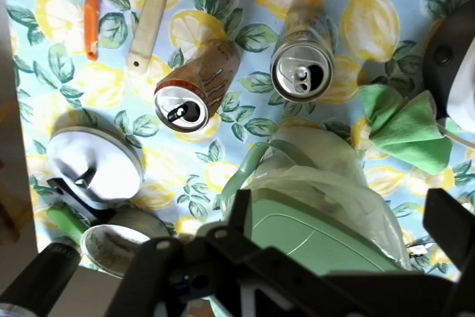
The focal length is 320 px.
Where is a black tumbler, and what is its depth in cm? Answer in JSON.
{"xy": [39, 277], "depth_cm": 61.2}
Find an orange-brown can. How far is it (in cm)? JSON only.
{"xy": [190, 97], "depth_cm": 30.7}
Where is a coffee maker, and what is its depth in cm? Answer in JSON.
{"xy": [462, 88], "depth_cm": 38.4}
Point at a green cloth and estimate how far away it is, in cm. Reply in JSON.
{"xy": [405, 132], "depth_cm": 42.6}
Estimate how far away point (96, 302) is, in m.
1.389
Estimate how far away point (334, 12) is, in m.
0.392
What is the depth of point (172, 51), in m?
0.437
